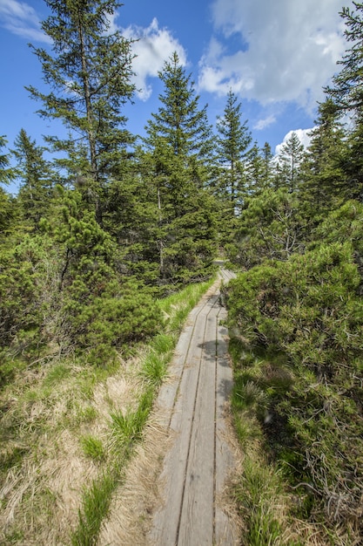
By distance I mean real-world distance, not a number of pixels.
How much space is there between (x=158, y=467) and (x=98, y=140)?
9490mm

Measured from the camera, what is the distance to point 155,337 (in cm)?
441

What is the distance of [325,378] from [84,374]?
12.1 ft

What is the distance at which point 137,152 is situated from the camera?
848 centimetres

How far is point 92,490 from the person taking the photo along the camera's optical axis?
5.94 ft

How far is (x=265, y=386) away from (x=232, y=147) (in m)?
20.7

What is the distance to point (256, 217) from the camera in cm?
402

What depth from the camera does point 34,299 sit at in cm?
375

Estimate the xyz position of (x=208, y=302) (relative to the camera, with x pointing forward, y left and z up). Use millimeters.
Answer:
(7398, -981, -1060)

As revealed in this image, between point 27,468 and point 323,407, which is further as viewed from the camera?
point 27,468

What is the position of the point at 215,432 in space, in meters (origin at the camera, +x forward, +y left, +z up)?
(2.45, -0.41, -1.91)

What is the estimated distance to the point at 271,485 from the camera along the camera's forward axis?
5.86 ft

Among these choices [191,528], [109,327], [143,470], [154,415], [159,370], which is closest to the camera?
[191,528]

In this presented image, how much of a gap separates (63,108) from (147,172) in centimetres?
365

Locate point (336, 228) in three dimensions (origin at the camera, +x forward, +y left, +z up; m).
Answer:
(2.38, -1.81, 0.52)

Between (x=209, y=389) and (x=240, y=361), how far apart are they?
87cm

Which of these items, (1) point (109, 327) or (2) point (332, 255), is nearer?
(2) point (332, 255)

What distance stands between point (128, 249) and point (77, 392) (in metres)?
5.27

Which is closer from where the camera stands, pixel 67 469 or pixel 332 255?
pixel 332 255

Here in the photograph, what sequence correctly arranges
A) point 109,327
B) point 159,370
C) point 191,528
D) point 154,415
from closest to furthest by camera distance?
1. point 191,528
2. point 154,415
3. point 159,370
4. point 109,327

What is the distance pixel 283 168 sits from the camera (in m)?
28.4

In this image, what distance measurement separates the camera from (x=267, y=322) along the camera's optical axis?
2387mm

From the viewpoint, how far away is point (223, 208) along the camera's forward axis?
60.8 ft
